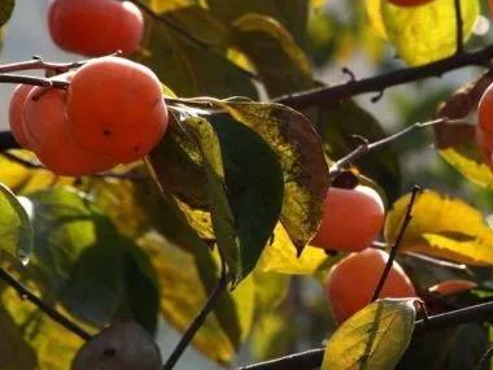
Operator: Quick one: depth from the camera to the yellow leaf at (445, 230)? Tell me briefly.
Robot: I'd estimate 1.51 metres.
